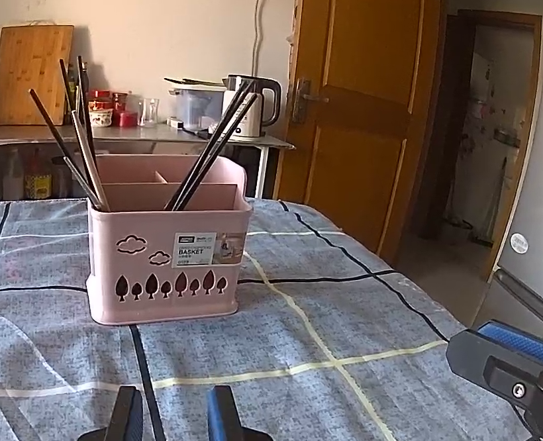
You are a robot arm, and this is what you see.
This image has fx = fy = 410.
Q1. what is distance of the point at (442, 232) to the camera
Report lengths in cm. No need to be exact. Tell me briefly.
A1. Seen from the camera, the point at (442, 232) lies at a depth of 346 centimetres.

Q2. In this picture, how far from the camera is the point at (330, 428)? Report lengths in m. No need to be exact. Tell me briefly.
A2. Looking through the camera, the point at (330, 428) is about 0.28 metres away.

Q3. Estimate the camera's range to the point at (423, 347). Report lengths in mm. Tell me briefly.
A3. The range from the camera to the point at (423, 347) is 405 millimetres.

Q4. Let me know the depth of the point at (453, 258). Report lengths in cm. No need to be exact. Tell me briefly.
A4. The range from the camera to the point at (453, 258) is 309 centimetres.

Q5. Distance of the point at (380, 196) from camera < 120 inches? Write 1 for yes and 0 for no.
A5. 1

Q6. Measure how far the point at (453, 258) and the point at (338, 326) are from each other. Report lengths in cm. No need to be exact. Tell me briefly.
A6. Taking depth into account, the point at (453, 258) and the point at (338, 326) are 304 centimetres apart.

